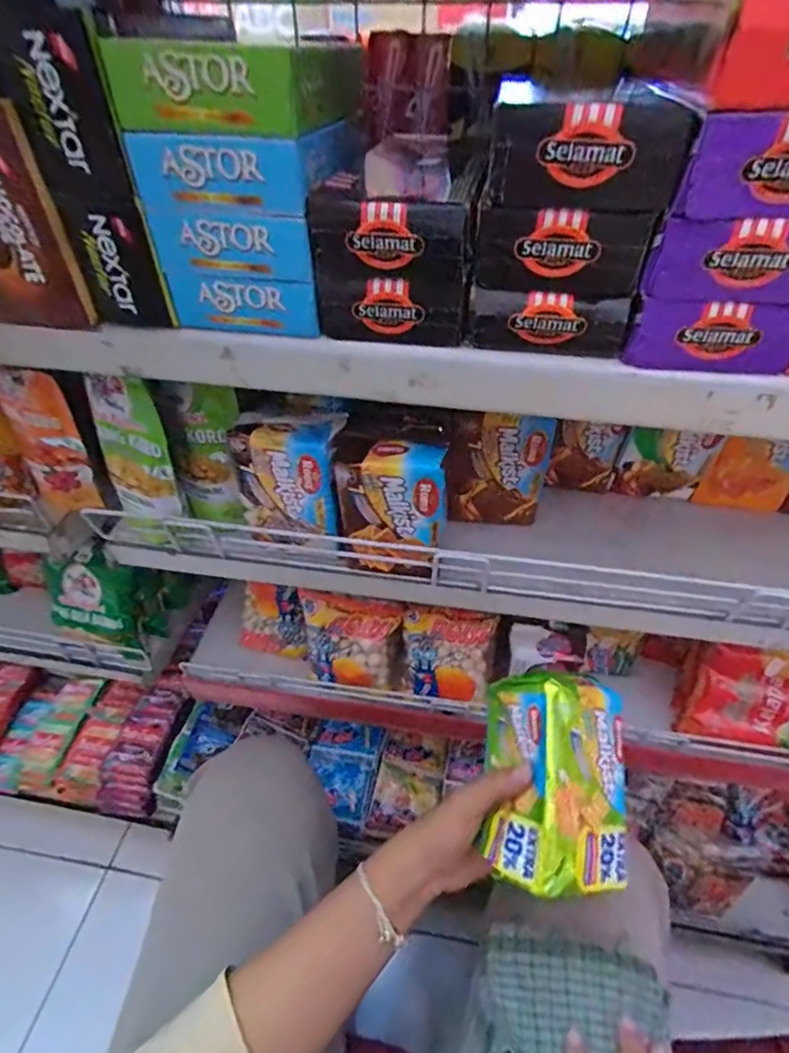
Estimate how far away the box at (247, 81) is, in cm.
25.6
